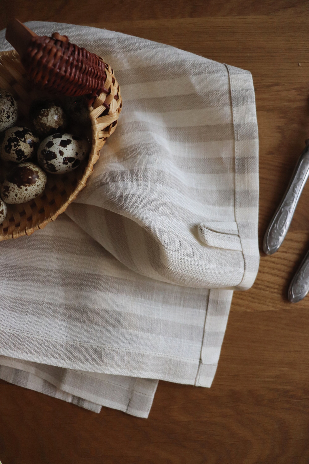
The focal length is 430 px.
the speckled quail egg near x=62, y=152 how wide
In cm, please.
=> I'd estimate 2.5 cm.
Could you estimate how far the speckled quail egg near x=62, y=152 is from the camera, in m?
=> I'd say 0.268 m.
